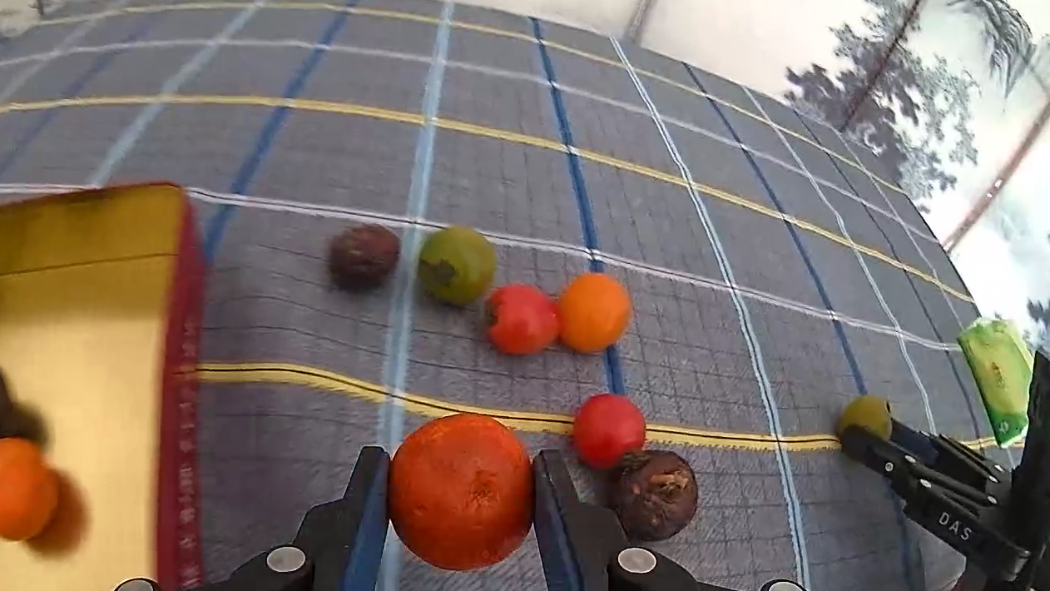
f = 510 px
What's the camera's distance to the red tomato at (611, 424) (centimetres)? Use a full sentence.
The red tomato at (611, 424) is at a depth of 19.5 centimetres.
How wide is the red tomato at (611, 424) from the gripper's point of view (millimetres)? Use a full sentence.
The real-world width of the red tomato at (611, 424) is close to 30 millimetres.
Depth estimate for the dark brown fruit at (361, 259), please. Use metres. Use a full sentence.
The distance from the camera to the dark brown fruit at (361, 259) is 0.222 metres.
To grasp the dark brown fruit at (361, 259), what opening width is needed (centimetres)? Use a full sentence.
In reality, the dark brown fruit at (361, 259) is 3.3 centimetres wide.
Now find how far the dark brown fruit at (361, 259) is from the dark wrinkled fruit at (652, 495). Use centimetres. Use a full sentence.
A string stretched from the dark wrinkled fruit at (652, 495) to the dark brown fruit at (361, 259) would measure 15.7 centimetres.
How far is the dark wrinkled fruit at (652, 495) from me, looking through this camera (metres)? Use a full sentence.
The dark wrinkled fruit at (652, 495) has a depth from the camera of 0.183 metres.
